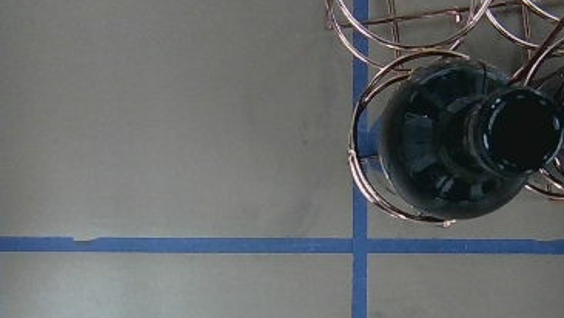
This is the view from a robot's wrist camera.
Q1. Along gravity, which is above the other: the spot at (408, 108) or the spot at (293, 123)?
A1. the spot at (408, 108)

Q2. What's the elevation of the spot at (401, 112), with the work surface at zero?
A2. 6.3 in

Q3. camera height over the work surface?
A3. 18.7 in

